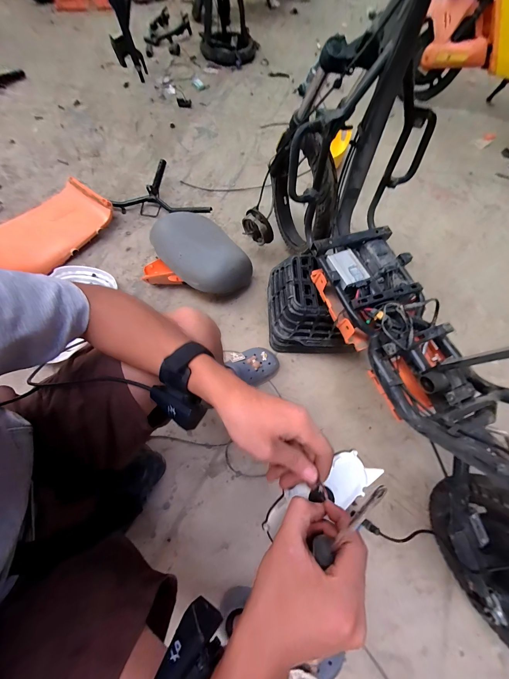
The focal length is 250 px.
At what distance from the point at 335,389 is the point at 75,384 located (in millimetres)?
689

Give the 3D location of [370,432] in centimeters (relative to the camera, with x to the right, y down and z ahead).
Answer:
(34.6, 27.6, 75.5)

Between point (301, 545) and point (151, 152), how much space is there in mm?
1401

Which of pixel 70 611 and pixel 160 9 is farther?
pixel 160 9

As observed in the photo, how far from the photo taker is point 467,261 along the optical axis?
104.4cm

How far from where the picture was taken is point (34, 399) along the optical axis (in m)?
0.364

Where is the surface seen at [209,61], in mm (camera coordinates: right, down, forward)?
(-237, -1459, 1337)

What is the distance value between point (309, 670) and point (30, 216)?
57.74 inches

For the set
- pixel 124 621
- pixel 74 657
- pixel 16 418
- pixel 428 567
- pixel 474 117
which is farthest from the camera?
pixel 474 117

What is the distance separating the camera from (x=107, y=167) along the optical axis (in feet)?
3.357

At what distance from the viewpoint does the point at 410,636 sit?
576mm

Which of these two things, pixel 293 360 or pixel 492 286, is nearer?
pixel 293 360

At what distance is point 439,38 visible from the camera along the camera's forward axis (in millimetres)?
1296

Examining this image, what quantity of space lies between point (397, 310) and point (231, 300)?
1.745ft

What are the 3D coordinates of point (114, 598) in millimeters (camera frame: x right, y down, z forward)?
(-176, 327, 321)

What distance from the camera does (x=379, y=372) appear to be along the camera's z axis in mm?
550

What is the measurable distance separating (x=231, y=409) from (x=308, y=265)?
57.1cm

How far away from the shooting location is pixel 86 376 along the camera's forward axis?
345mm

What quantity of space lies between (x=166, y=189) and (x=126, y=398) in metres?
1.009

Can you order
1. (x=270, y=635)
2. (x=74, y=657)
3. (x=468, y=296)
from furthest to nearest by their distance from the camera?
(x=468, y=296)
(x=74, y=657)
(x=270, y=635)

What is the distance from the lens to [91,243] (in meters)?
0.977

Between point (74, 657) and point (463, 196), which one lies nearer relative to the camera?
point (74, 657)

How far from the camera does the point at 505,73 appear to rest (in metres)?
1.387
